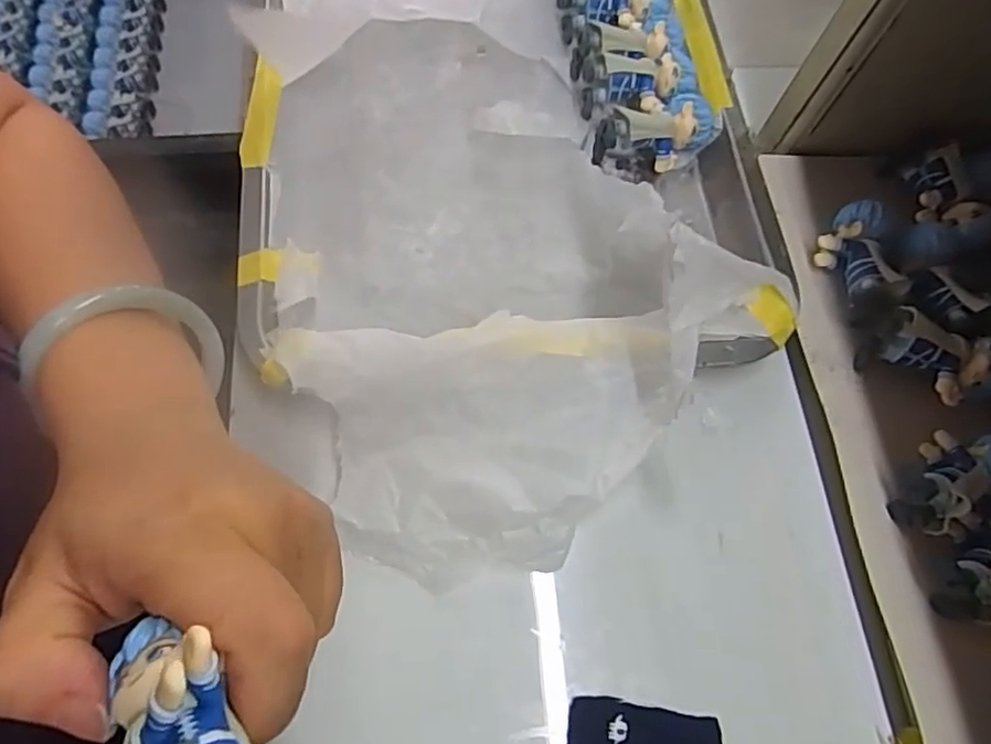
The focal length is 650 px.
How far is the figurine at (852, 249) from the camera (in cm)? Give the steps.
Opposite edges: (845, 205), (863, 290)
Real size ≈ 4.2 cm
Apparent size = √((863 - 845)² + (290 - 205)²) = 87 px
Depth = focal length × real size / apparent size = 650 × 4.2 / 87 = 31.4 cm
